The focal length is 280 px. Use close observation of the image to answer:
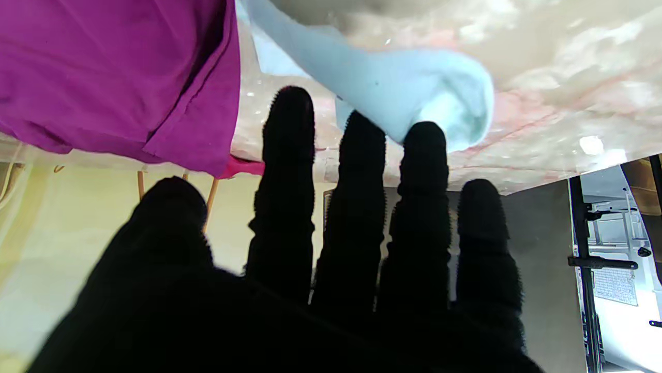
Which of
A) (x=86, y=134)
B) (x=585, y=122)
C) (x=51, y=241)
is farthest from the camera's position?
(x=51, y=241)

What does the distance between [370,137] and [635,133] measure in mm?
331

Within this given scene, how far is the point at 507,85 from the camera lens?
20.7cm

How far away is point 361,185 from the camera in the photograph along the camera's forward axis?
0.11 meters

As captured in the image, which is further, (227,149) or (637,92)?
(227,149)

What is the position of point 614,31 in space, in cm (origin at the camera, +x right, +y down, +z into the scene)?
(15.7, -8.4, 15.4)

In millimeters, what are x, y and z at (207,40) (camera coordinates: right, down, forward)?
(-71, -79, 157)

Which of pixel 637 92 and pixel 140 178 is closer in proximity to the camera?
pixel 637 92

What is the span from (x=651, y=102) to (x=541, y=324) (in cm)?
51.6

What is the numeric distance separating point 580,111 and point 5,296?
2.955 feet

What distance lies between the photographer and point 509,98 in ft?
0.73

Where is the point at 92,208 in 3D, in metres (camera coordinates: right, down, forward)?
(-0.517, 0.055, 0.600)

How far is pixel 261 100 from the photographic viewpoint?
9.48 inches

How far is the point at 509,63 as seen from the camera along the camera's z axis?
0.18 metres

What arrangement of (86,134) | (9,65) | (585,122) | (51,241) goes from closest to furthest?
(9,65) < (585,122) < (86,134) < (51,241)

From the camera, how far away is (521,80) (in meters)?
0.20

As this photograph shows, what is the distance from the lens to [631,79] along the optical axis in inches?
7.60

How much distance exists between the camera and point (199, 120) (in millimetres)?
262

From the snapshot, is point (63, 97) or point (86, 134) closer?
point (63, 97)

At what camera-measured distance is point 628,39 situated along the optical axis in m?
0.16

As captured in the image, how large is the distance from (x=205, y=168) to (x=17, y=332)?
1.610ft

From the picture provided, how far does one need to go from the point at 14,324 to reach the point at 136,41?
66.9cm

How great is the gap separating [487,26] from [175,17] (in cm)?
16.4
